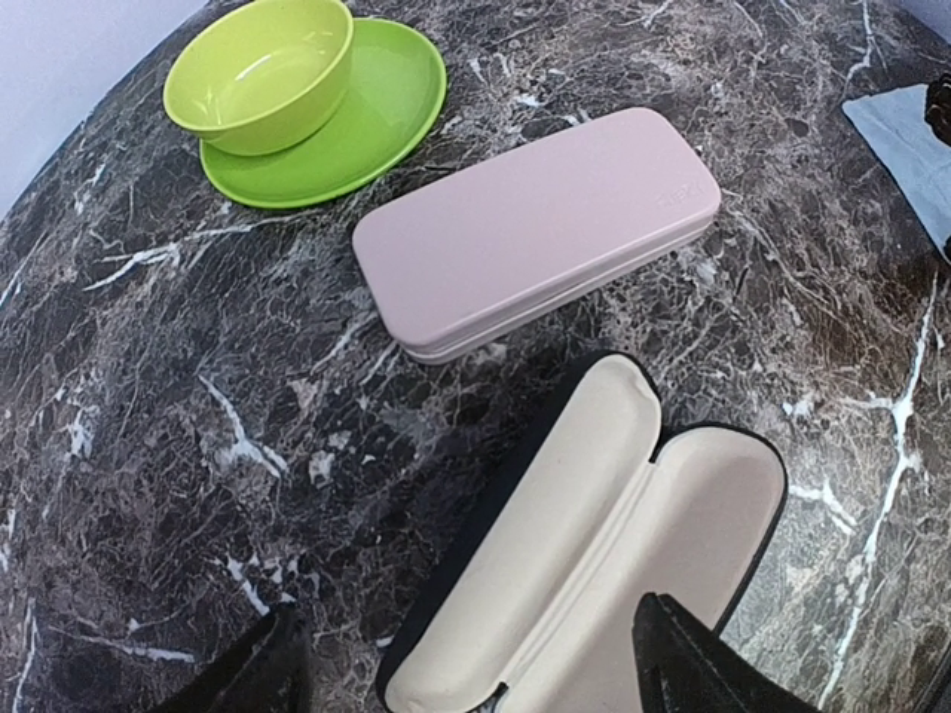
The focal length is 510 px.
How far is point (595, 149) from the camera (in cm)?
21.4
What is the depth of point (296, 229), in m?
0.254
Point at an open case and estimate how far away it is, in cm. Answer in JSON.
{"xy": [623, 505], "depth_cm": 19.2}
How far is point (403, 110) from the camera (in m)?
0.258
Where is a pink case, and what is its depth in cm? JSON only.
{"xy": [535, 230], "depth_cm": 20.6}
